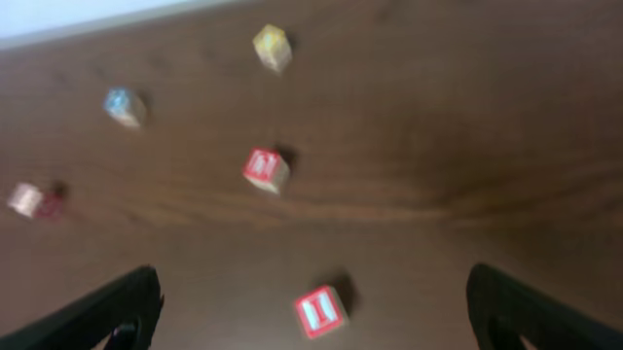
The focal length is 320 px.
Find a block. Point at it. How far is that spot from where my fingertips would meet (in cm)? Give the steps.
Where the fingertips would meet: at (307, 289), depth ≈ 9.5 cm
Block: at (267, 169), depth ≈ 30.7 cm
Forward = object depth - fingertip depth = 30.7 - 9.5 = 21.2 cm
Right of the fingertips ≈ -4.0 cm
Down from the fingertips ≈ -3.8 cm
Distance = sqrt(forward^2 + right^2 + down^2) = sqrt(21.2^2 + (-4.0)^2 + (-3.8)^2) = 21.9 cm
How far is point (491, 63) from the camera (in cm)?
32.1
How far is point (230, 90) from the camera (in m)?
0.405
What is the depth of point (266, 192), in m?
0.332
